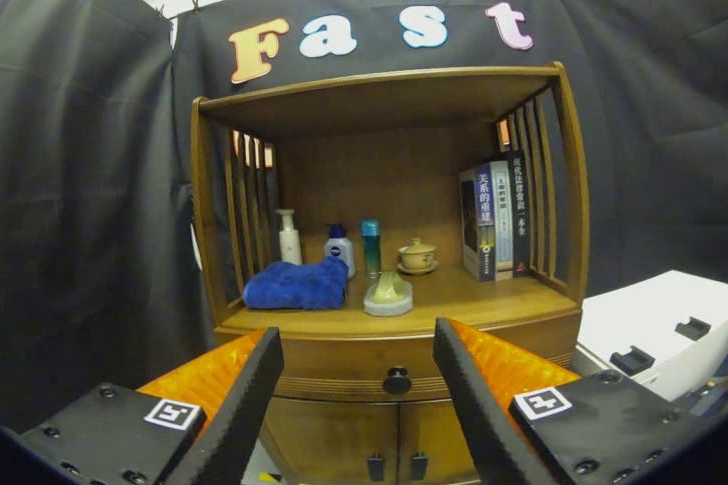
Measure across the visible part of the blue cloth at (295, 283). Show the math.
Physical span ≈ 17.4 cm
Opposite edges: (248, 283), (346, 283)
Span in pixels = 346 − 248 = 98 px
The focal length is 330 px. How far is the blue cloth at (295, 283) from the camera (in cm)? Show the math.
Distance = focal length × physical span / span in pixels = 330 × 17.4 / 98 = 58.6 cm
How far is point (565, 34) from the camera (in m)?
1.248
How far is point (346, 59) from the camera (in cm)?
135.7
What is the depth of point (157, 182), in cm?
117.0
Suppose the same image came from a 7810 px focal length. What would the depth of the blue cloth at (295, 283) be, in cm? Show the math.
Distance = focal length × physical span / span in pixels = 7810 × 17.4 / 98 = 1386.7 cm
